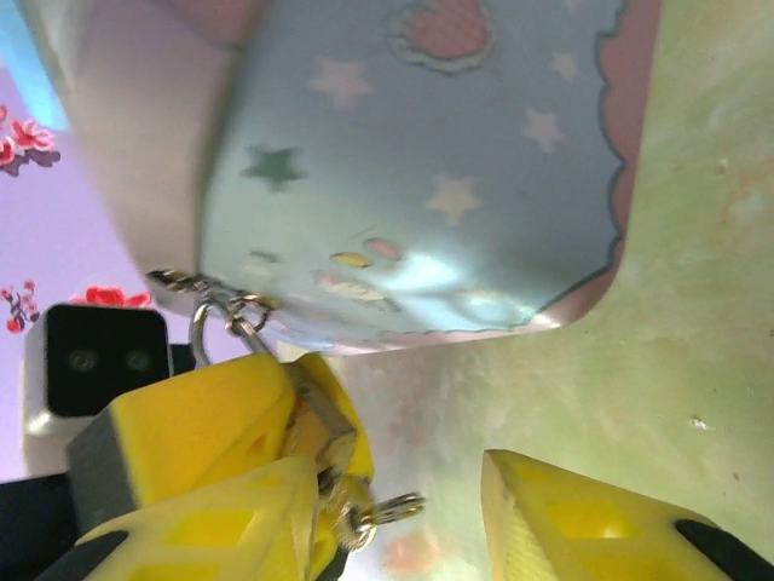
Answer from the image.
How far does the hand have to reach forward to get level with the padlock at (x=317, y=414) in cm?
1.2cm forward.

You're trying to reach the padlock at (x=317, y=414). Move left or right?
Left, no doubt.

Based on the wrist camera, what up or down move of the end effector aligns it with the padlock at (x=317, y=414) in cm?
Go 0.5cm up.

